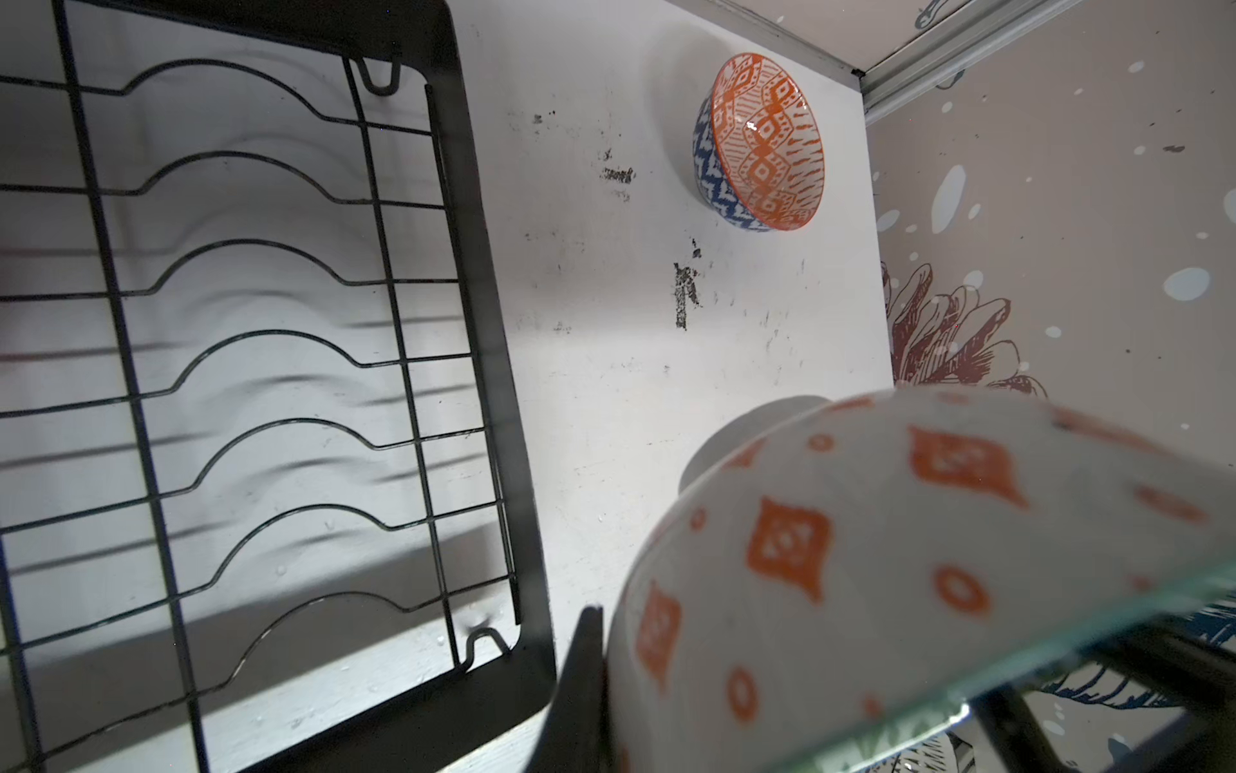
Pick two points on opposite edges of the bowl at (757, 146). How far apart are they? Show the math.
Real size ≈ 12.1 cm
Edge pixels: (758, 54), (758, 230)
Apparent size = 230 − 54 = 176 px
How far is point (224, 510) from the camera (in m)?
0.178
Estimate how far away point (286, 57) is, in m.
0.188
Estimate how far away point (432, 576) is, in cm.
22.1
